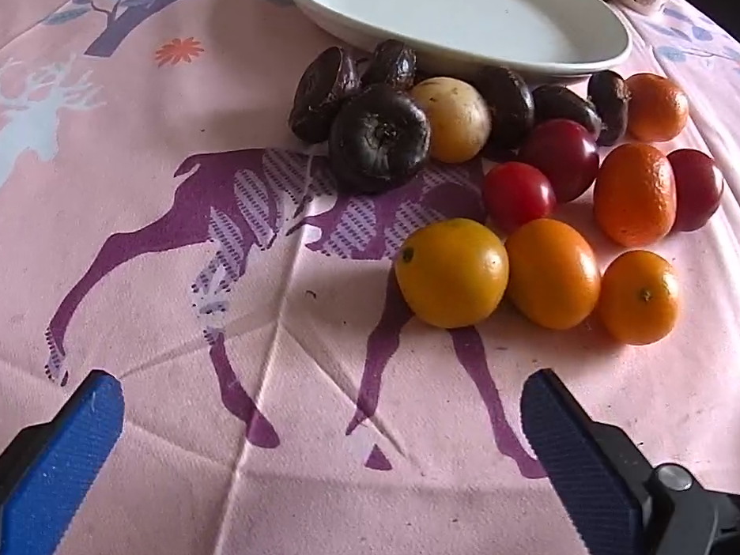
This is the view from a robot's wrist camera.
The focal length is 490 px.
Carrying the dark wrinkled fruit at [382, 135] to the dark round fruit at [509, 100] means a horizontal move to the right in the frame.
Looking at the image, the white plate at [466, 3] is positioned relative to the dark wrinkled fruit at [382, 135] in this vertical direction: up.
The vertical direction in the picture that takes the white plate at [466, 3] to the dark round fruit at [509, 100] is down.
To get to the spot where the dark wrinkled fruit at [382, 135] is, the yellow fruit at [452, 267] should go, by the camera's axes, 1.5 centimeters to the left, 5.1 centimeters up and 5.0 centimeters forward.
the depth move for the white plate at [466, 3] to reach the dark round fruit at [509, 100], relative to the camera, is closer
